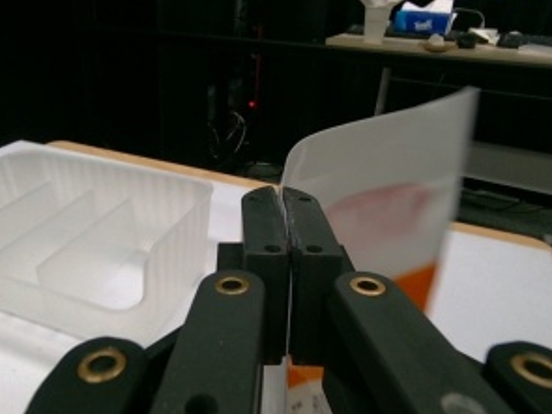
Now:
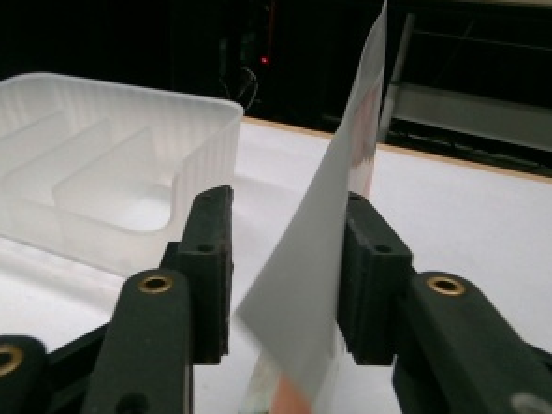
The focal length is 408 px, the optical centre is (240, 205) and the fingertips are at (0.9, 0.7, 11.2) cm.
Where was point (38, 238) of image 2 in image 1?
[23, 310]
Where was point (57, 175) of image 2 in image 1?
[43, 249]
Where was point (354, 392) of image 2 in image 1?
out of view
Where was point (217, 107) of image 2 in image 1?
[194, 184]
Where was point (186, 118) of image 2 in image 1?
[164, 192]
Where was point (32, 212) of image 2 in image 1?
[18, 289]
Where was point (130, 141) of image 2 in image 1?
[112, 213]
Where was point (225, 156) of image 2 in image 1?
[199, 230]
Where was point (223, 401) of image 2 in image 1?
out of view
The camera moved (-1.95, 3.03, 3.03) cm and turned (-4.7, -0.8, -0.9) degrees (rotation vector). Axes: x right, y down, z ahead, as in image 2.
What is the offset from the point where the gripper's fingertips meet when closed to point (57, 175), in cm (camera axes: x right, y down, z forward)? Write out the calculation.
In image 1: (43, 249)
Lens distortion: small
Corrected for the turn = (43, 249) rotated by (4.7, 0.8, 0.9) degrees = (51, 212)
Parallax in y = 212 - 175 = 37 px
Pixels from centre = 212 - 205 = 7 px
Depth = (focal length * move down - pixels from centre * move ahead) / parallax = (408 * 3.03 - 7 * 3.03) / 37 = (1236.24 - 21.21) / 37 = 1215.03 / 37 = 32.8 cm
Right of the camera = (x - centre x) * depth / focal length = (57 - 240) * 32.8 / 408 = -14.7 cm
Down from the camera = (y - centre y) * depth / focal length = (175 - 205) * 32.8 / 408 = -2.4 cm
Offset = (right, down, depth) - fingertips = (-14.7, -2.4, 32.8) - (0.9, 0.7, 11.2) = (-15.6, -3.1, 21.6) cm
Between the fingers? no
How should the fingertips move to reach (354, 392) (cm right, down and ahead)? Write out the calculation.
In image 1: out of view, so can't triangulate
Depth by eye ≈ 22.4 cm
Right of the camera = (x - centre x) * depth / focal length = (354 - 240) * 22.4 / 408 = 6.3 cm
Down from the camera = (y - centre y) * depth / focal length = (392 - 205) * 22.4 / 408 = 10.3 cm
Offset = (right, down, depth) - fingertips = (6.3, 10.3, 22.4) - (0.9, 0.7, 11.2) = (5.4, 9.6, 11.2) cm
Between the fingers? no
